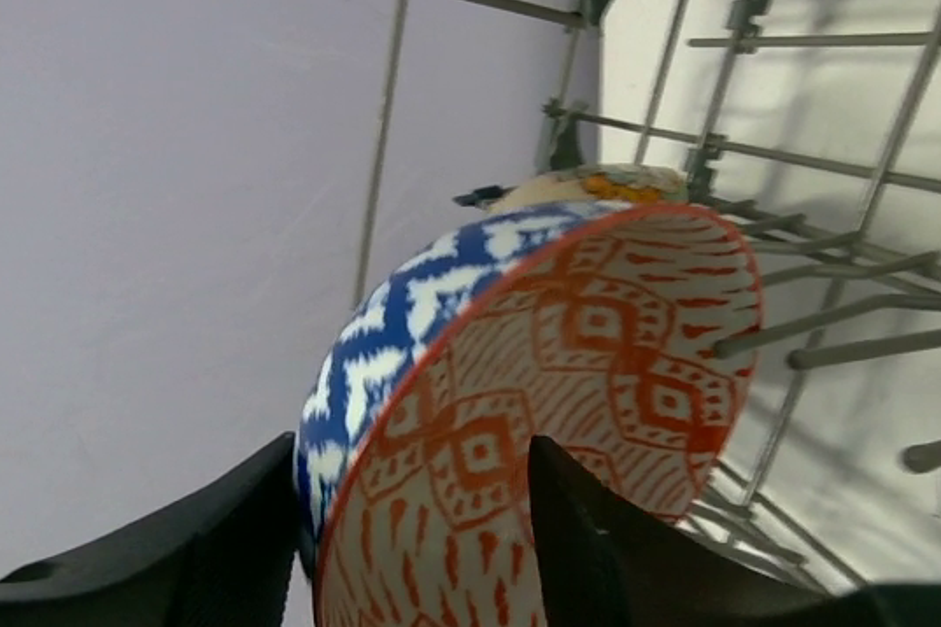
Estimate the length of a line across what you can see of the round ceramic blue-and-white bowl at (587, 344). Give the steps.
True span ~ 10.9 cm
Edges: (314, 615), (719, 216)
Apparent span = sqrt((719 - 314)**2 + (615 - 216)**2) = 569 px
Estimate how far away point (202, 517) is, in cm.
9.4
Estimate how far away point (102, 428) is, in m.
0.388
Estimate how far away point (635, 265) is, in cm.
15.3
